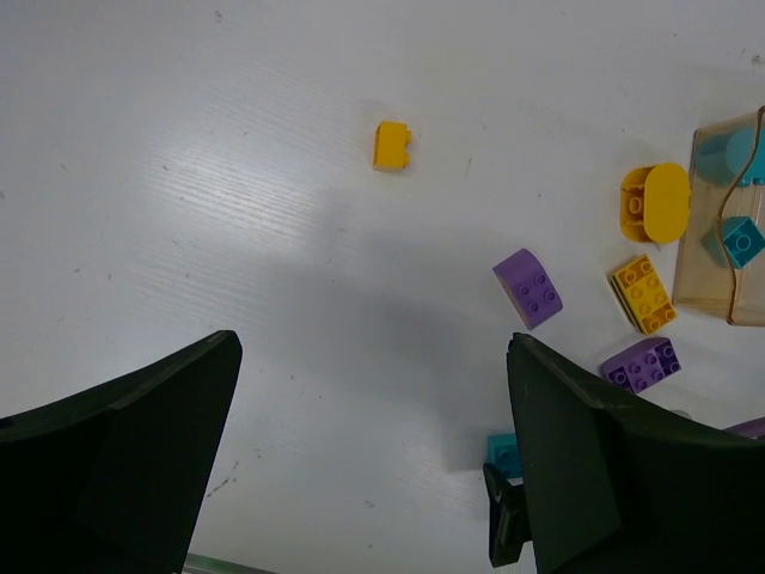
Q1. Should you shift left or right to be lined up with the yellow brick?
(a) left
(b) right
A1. (b) right

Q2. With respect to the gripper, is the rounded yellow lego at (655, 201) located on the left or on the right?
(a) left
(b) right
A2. (b) right

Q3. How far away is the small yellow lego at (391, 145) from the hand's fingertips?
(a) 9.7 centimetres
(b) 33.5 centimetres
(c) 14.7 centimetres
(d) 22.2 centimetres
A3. (d) 22.2 centimetres

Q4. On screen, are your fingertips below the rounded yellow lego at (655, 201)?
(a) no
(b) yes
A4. (b) yes

